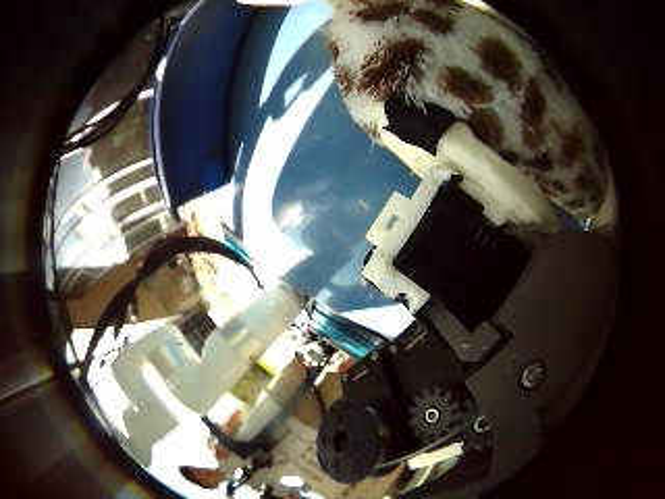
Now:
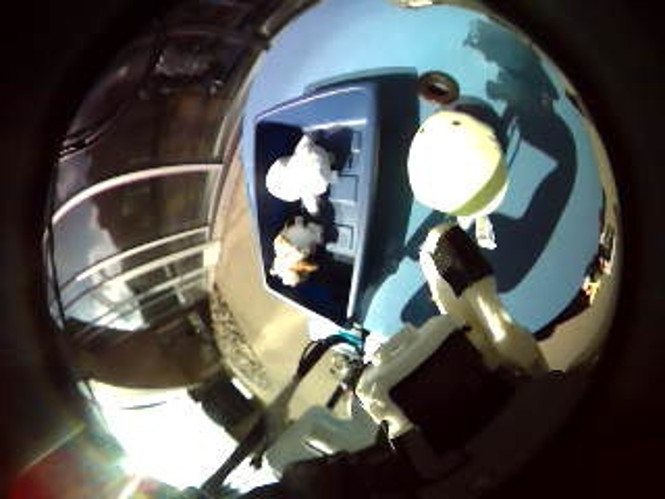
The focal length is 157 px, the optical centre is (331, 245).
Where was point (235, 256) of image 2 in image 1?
hidden
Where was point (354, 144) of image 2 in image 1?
out of view
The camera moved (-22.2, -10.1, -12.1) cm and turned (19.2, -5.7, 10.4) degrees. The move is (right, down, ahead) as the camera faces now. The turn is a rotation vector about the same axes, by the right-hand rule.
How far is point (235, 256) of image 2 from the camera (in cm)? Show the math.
Match in image 1: hidden, so can't triangulate
Estimated depth: about 225.4 cm
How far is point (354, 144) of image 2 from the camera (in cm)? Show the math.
Match in image 1: out of view, so can't triangulate
Estimated depth: about 25.4 cm
